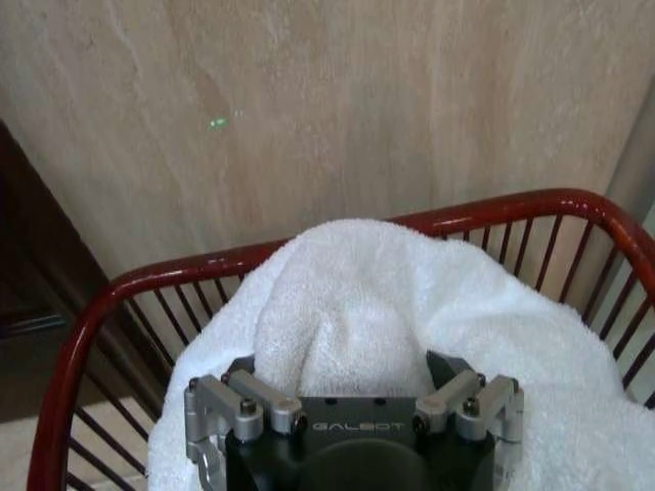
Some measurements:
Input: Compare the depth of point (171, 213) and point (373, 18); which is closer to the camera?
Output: point (373, 18)
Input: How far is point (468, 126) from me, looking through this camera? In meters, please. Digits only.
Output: 0.273
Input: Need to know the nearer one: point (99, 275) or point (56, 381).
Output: point (56, 381)
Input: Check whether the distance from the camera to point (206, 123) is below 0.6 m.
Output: Yes.
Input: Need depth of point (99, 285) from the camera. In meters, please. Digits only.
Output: 0.325
